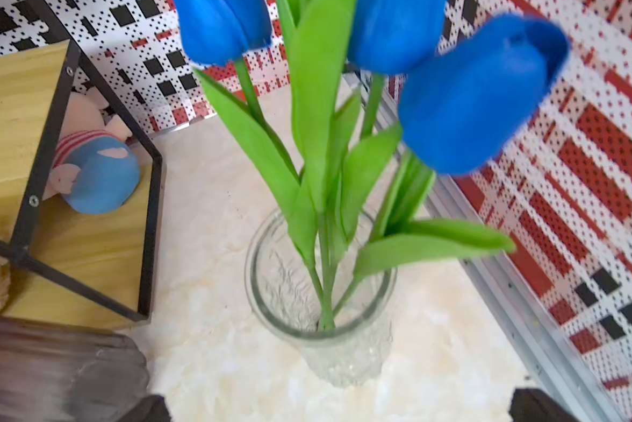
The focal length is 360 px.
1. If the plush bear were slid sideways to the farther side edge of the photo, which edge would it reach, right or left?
right
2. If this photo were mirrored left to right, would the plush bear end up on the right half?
yes
